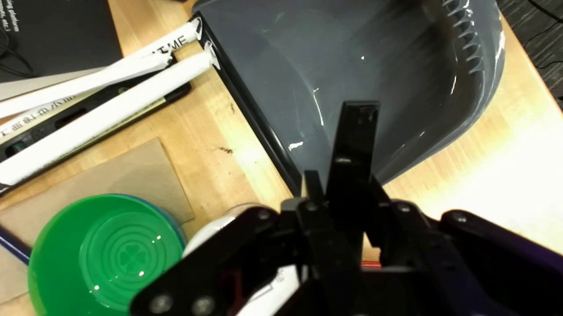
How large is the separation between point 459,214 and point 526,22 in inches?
66.57

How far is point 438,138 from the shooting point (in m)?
0.249

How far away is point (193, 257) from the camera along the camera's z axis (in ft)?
0.313

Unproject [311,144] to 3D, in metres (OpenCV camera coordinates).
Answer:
(0.027, -0.012, 0.295)

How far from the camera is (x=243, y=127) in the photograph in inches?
11.99

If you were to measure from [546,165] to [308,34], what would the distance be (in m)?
0.252

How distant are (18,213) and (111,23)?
19.7 centimetres

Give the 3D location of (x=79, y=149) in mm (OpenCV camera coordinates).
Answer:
(-182, -7, 291)

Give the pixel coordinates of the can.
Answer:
[216, 225]

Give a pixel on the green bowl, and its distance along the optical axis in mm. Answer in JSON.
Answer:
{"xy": [106, 249], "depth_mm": 285}

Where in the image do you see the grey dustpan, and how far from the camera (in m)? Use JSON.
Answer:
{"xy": [273, 44], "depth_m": 0.298}

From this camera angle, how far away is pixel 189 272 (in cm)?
8.9

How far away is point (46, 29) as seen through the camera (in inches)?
11.44

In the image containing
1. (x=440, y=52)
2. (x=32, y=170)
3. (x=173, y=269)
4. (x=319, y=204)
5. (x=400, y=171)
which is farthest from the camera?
(x=440, y=52)

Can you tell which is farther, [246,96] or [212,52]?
[246,96]

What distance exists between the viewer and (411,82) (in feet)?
0.976

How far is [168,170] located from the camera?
0.300 metres

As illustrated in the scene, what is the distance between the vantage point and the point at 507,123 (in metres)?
0.303

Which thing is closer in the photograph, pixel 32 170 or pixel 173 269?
pixel 173 269

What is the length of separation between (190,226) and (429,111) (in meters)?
0.245
